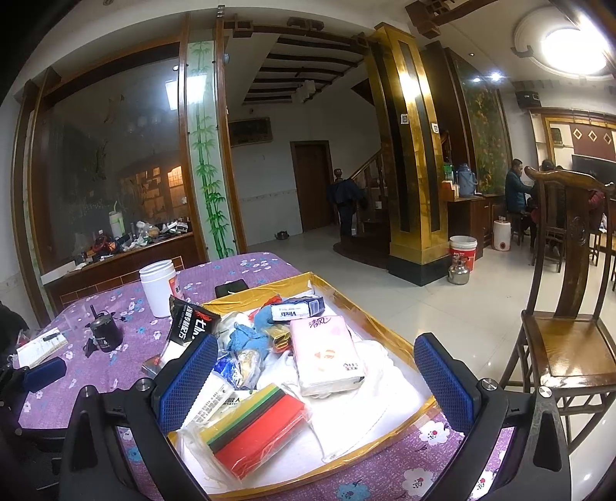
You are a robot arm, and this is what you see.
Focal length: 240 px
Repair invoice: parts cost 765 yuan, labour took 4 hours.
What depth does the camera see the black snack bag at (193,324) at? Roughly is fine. 237 mm
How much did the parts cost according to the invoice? The parts cost 765 yuan.
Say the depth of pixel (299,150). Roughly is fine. 4676 mm
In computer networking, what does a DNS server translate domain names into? IP addresses
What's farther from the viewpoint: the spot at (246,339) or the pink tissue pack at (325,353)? the spot at (246,339)
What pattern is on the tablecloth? Flowers on a purple background
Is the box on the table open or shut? The box is open at the top.
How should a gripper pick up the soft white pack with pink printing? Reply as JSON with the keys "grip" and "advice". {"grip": "gentle", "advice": "Hold it by two opposite sides and lift slowly so the soft pack is not crushed."}
